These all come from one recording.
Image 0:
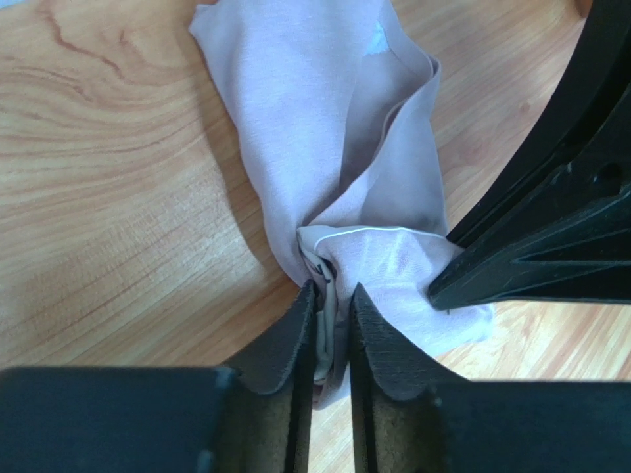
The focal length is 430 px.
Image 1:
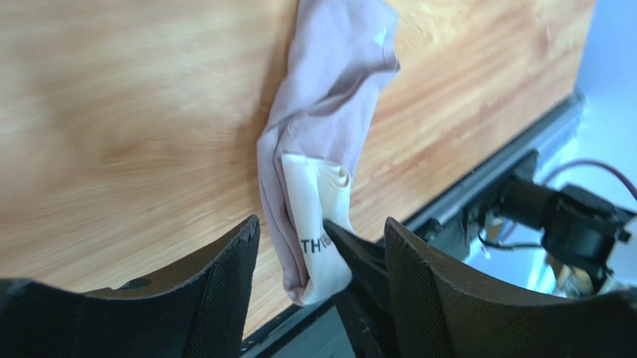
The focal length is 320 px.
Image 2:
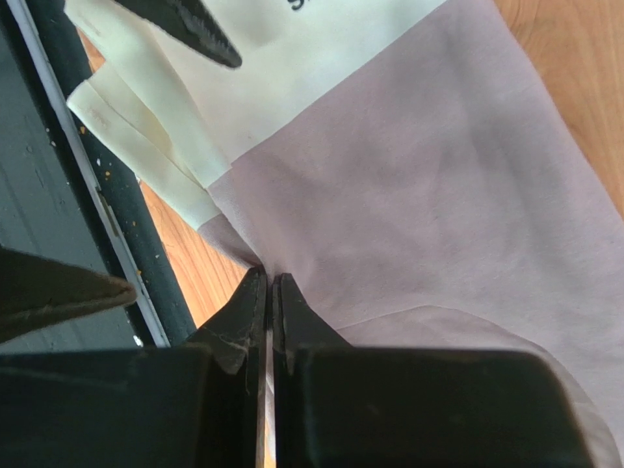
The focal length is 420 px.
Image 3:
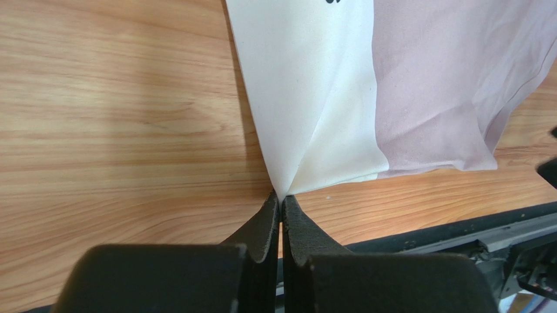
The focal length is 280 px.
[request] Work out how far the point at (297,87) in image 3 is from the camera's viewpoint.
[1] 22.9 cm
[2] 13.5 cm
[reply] [2] 13.5 cm
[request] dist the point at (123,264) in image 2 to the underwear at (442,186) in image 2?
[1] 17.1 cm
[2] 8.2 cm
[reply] [1] 17.1 cm
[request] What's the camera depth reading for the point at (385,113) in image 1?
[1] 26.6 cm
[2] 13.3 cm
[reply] [1] 26.6 cm
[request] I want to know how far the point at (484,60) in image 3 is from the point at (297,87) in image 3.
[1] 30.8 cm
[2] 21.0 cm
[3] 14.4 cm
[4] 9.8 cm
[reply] [3] 14.4 cm
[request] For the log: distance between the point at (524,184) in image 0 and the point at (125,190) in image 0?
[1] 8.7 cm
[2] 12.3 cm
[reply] [2] 12.3 cm
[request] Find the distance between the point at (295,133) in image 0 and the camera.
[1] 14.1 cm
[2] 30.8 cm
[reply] [1] 14.1 cm
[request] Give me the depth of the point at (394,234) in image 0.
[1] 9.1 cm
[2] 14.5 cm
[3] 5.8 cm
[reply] [2] 14.5 cm
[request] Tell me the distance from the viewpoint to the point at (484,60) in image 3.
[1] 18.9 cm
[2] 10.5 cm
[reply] [1] 18.9 cm
